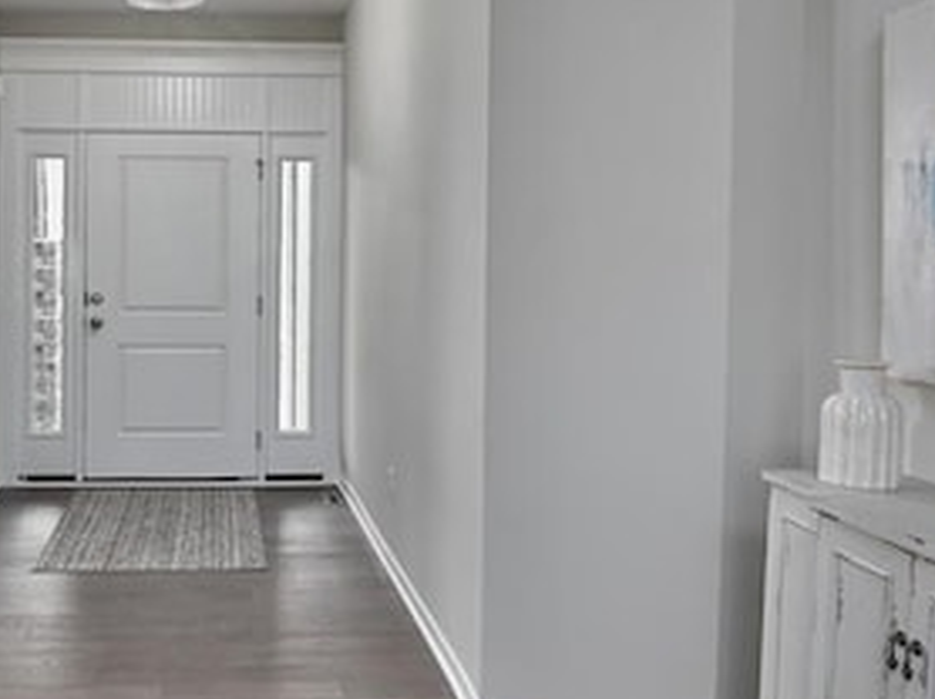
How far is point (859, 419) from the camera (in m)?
2.302
